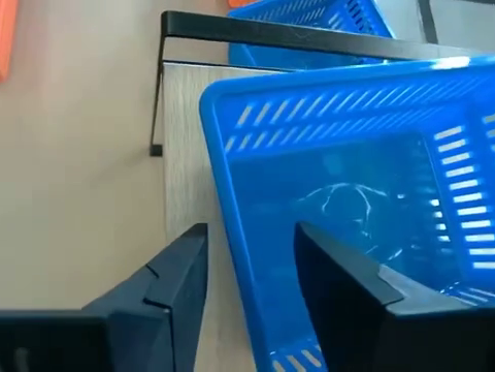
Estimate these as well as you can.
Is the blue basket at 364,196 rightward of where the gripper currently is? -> yes
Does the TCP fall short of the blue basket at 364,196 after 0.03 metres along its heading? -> yes
